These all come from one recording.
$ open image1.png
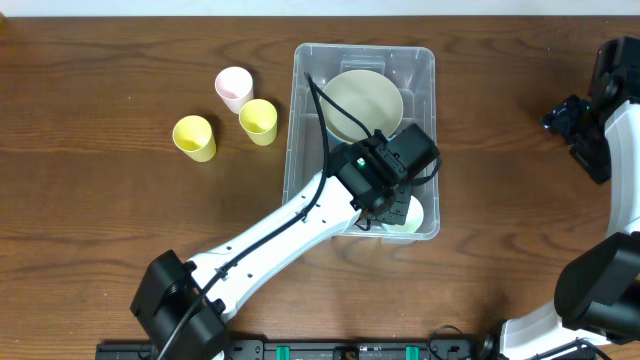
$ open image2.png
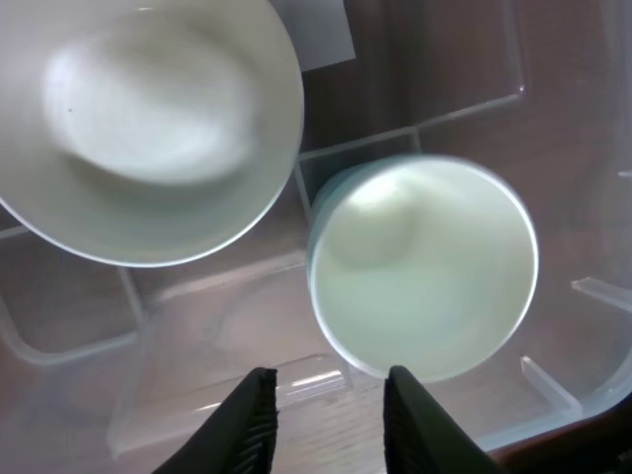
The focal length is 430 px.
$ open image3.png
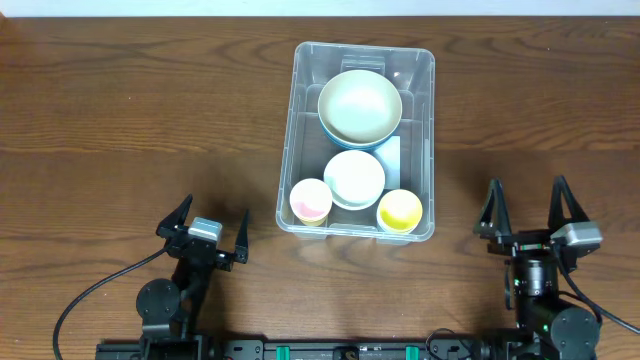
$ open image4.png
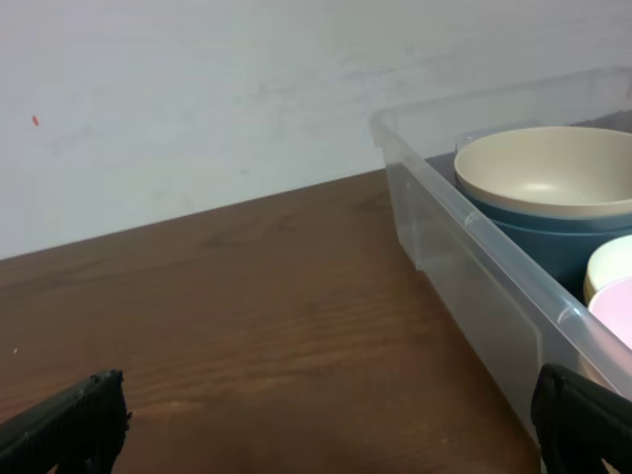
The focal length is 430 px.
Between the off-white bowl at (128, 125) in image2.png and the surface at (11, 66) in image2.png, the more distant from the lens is the off-white bowl at (128, 125) in image2.png.
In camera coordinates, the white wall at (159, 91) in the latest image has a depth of fifty-three centimetres.
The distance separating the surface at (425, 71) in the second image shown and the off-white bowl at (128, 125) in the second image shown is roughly fifteen centimetres.
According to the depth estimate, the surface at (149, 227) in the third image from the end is nineteen centimetres from the camera.
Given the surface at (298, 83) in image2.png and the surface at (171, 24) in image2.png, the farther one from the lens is the surface at (171, 24) in image2.png.
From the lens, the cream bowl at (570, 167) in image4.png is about forty centimetres away.
